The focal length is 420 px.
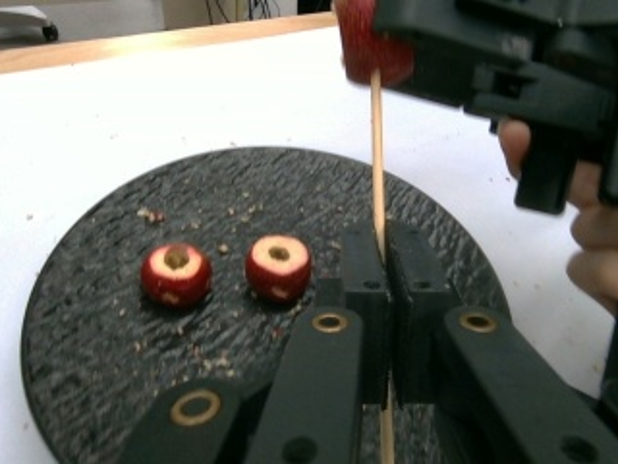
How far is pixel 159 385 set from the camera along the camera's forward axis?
162 mm

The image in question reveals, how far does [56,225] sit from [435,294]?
0.222 metres

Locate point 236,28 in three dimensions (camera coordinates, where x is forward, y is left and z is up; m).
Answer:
(0.492, 0.083, 0.237)

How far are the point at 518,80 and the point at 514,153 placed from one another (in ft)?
0.082

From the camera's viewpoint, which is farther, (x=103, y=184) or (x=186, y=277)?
(x=103, y=184)

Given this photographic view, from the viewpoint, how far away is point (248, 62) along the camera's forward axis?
1.327ft

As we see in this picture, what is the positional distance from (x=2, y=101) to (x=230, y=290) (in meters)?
0.240

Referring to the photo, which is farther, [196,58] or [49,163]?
[196,58]

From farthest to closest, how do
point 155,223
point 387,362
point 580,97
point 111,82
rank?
point 111,82 → point 155,223 → point 580,97 → point 387,362

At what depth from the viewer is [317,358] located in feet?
0.205

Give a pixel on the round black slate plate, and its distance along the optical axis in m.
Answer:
(103, 319), 0.176 m

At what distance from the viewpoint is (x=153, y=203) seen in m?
0.226

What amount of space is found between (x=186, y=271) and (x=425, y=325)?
13.2 cm

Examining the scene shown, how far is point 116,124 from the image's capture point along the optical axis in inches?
11.98

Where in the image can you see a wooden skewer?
[375,145]

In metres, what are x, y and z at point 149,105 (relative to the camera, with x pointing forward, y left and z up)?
(0.328, 0.121, 0.097)

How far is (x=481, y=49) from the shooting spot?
96 millimetres

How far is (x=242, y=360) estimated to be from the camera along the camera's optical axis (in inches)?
6.93

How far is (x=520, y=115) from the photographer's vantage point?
0.448 feet
